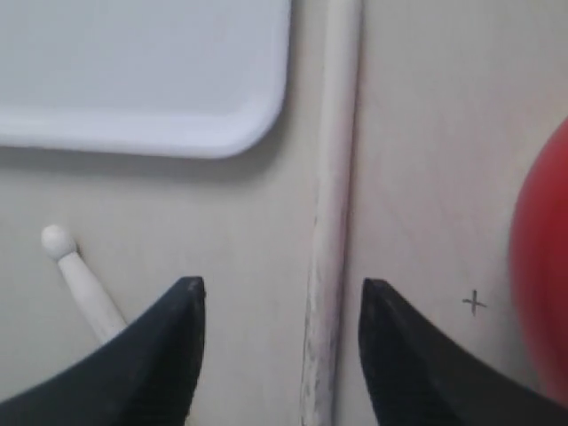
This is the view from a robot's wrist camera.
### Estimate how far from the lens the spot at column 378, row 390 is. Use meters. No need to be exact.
About 0.10 meters from the camera.

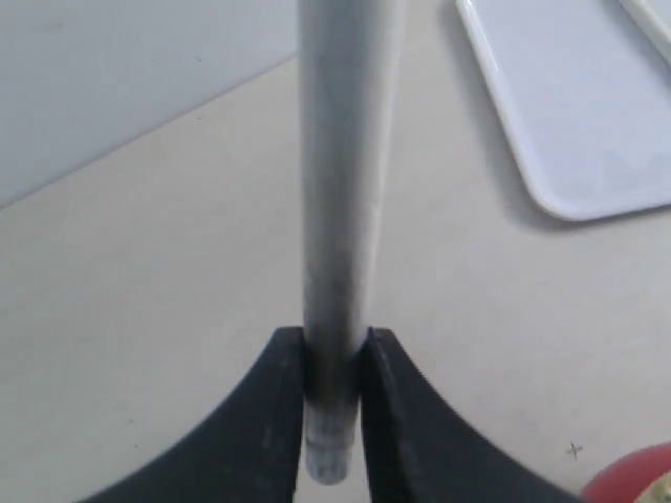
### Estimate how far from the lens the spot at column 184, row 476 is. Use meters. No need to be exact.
About 0.06 meters from the camera.

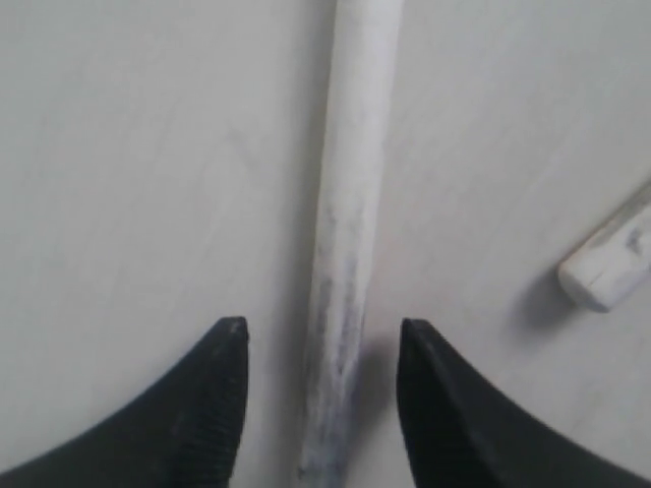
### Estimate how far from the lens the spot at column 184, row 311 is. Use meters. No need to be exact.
About 0.13 meters from the camera.

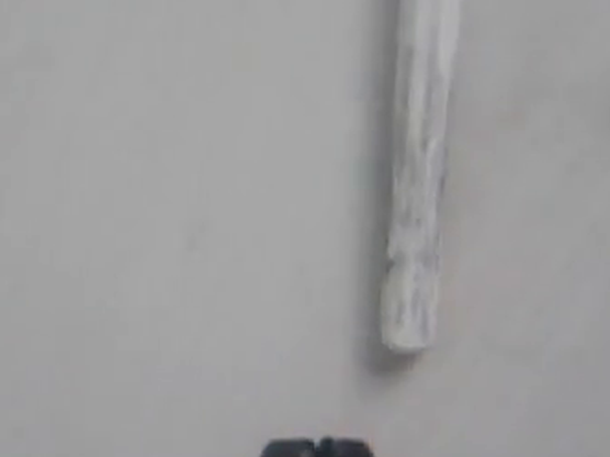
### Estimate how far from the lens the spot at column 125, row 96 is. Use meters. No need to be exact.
About 0.25 meters from the camera.

